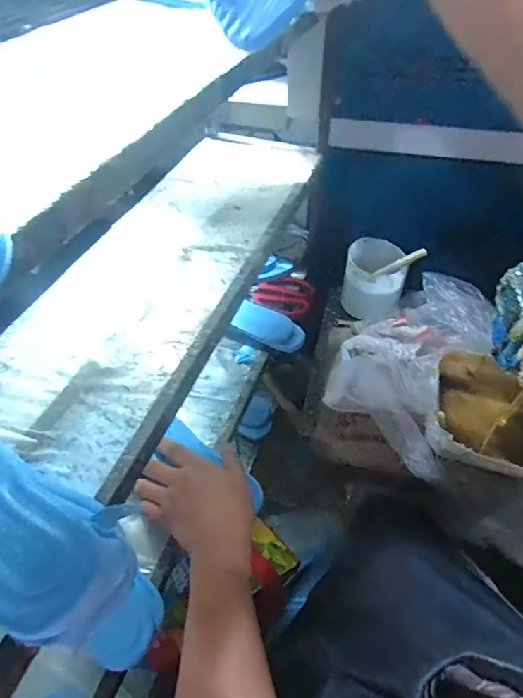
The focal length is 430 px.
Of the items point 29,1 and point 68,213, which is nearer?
point 68,213

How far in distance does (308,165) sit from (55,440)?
504 millimetres

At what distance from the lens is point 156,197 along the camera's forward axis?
587 millimetres

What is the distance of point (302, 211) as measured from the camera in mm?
809

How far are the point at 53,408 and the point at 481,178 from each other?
2.154 ft

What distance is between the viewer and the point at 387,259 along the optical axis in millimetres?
661

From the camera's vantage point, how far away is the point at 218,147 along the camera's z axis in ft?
2.246

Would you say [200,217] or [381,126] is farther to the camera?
[381,126]

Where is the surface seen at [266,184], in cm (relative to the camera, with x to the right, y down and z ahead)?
(0.8, -23.4, 61.5)

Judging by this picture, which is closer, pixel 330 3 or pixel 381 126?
pixel 330 3

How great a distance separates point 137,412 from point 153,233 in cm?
26.9

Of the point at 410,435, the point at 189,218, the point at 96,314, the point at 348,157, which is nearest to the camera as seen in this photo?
the point at 96,314

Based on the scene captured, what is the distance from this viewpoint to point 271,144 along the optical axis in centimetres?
68.0

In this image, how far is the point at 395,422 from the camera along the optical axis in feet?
1.702

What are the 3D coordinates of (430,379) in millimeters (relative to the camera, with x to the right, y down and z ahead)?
(202, 37, 519)

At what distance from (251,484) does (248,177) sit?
1.392 ft

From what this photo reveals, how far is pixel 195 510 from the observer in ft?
1.408

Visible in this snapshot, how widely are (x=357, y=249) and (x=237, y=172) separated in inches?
8.27

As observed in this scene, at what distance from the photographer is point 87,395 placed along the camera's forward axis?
377 mm

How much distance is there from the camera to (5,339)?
16.31 inches

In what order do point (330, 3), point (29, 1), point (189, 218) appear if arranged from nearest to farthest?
1. point (330, 3)
2. point (189, 218)
3. point (29, 1)

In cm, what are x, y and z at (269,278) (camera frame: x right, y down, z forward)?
(1.4, -12.1, 74.6)

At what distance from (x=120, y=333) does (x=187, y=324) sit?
0.216 ft
